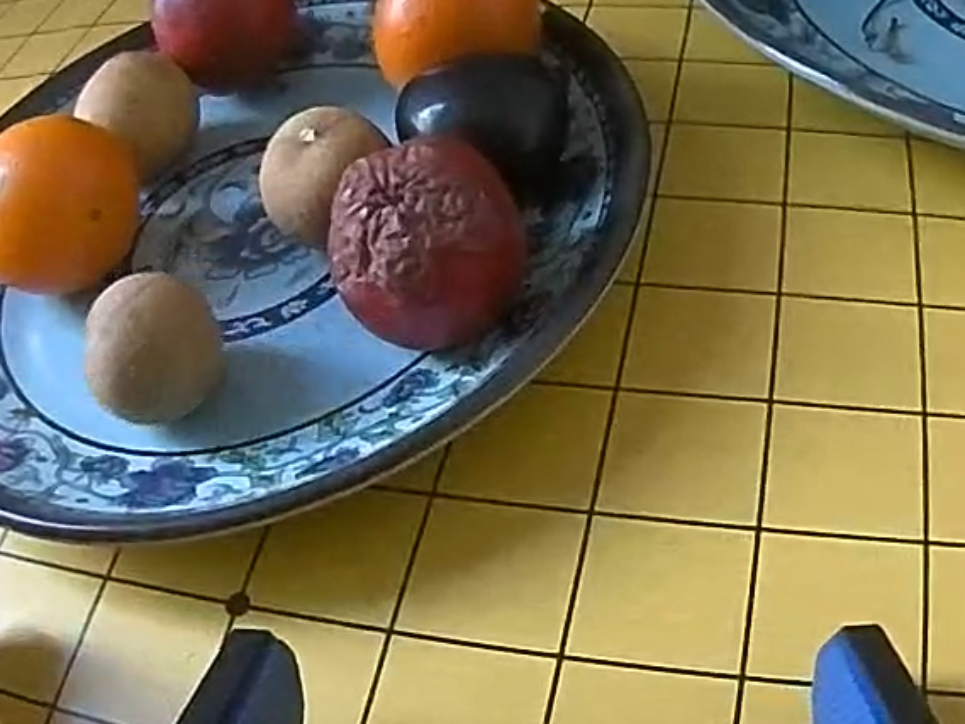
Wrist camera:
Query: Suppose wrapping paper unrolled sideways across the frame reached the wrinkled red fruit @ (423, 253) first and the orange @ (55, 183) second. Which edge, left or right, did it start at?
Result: right
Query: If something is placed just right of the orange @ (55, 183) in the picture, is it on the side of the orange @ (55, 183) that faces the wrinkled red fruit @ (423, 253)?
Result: yes
